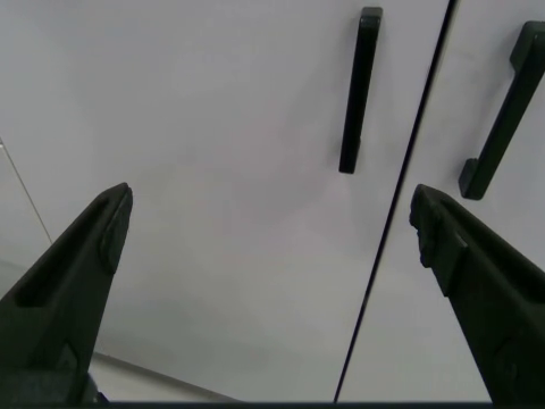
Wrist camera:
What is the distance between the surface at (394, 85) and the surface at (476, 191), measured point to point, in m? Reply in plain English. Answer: In the real scene, the surface at (394, 85) and the surface at (476, 191) are separated by 0.089 m, point to point.
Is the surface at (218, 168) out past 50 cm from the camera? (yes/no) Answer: no
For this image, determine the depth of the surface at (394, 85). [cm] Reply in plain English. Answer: From the lens, the surface at (394, 85) is about 22.3 cm away.
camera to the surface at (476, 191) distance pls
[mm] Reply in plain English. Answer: The camera sees the surface at (476, 191) at a depth of 248 mm.
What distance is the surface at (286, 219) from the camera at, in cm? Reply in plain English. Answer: The surface at (286, 219) is at a depth of 31.6 cm.
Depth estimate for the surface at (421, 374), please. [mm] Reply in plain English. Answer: From where the picture was taken, the surface at (421, 374) is about 409 mm away.
